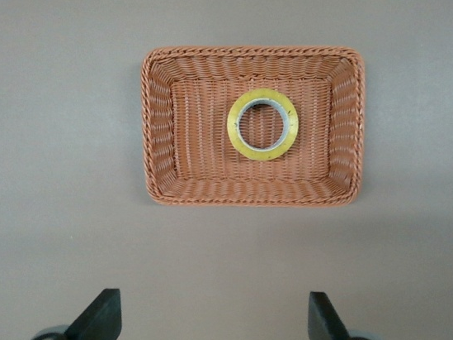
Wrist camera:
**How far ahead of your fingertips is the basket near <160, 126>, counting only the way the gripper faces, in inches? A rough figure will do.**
15 inches.

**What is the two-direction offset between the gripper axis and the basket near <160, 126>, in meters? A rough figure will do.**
Left by 0.11 meters, up by 0.13 meters.

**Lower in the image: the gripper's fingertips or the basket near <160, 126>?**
The gripper's fingertips.

